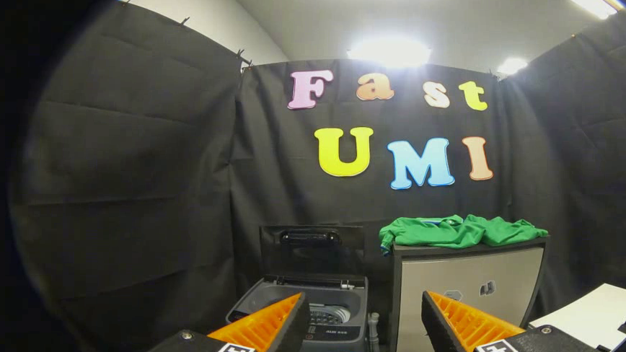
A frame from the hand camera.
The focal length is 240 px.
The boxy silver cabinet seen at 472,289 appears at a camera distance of 37 centimeters.
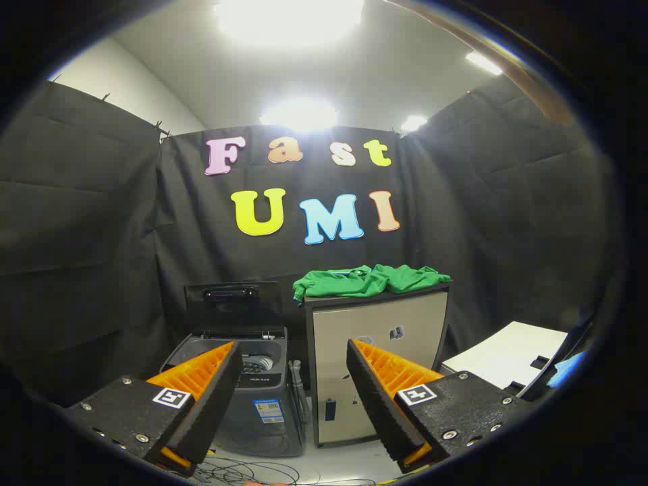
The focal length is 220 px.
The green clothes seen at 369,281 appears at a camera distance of 50 centimeters.
